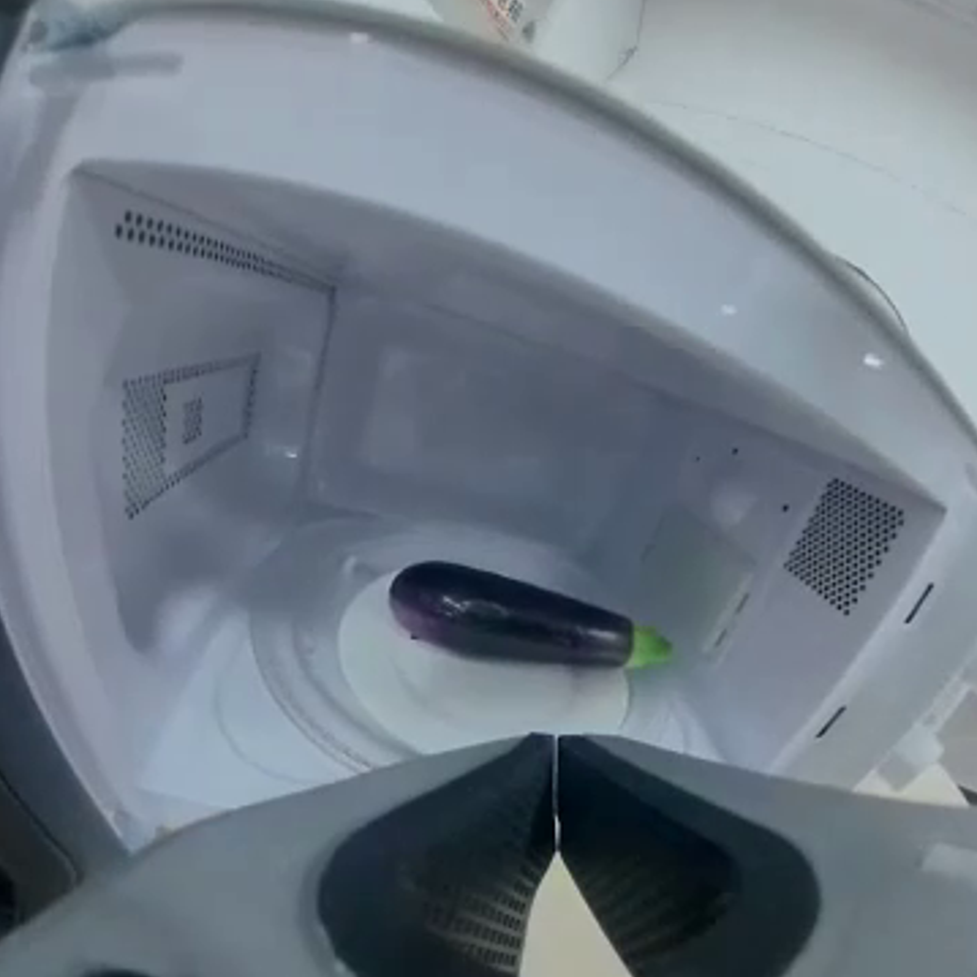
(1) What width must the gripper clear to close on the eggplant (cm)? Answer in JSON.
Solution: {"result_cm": 4.1}
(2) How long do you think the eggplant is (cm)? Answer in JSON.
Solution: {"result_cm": 14.8}
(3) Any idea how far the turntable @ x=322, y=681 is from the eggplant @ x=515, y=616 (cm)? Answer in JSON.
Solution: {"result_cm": 9.7}
